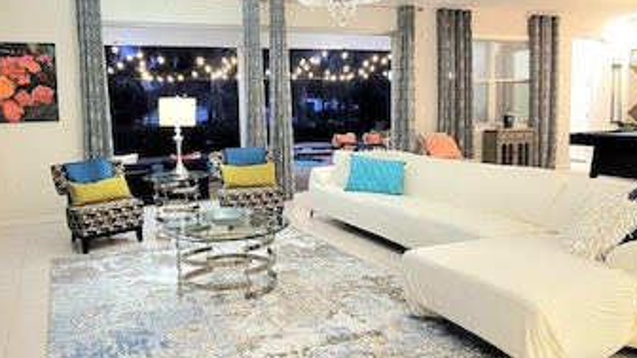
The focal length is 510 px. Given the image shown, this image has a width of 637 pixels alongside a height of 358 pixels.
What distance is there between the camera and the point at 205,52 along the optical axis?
897cm

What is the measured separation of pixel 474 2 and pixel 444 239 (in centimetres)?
536

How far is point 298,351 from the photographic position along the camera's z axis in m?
2.75

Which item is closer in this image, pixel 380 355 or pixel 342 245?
pixel 380 355

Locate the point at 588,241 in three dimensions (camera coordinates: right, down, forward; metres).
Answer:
(1.43, 0.33, 2.92)

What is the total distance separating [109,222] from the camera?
4.54m

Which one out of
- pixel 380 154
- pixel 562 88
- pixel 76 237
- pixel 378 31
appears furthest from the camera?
pixel 562 88

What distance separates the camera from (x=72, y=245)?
472 cm

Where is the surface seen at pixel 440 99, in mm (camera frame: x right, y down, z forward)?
(1891, -1279, 8254)

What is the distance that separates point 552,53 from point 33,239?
860cm

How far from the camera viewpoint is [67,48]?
18.4 feet

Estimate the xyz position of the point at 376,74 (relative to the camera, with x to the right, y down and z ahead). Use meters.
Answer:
(1.24, -2.35, 11.48)

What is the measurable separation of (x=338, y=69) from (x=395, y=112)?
11.6 ft

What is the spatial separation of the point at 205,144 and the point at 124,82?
1.77 meters

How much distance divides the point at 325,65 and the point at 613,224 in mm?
8568

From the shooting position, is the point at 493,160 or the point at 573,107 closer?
the point at 493,160

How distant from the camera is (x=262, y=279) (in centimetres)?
379

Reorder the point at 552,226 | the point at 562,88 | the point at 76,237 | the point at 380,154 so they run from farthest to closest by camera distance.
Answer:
the point at 562,88 > the point at 380,154 > the point at 76,237 > the point at 552,226

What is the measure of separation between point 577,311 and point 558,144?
782 cm

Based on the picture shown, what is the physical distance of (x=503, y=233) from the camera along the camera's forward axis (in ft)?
11.9

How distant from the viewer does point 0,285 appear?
368 centimetres

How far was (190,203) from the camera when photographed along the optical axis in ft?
18.8
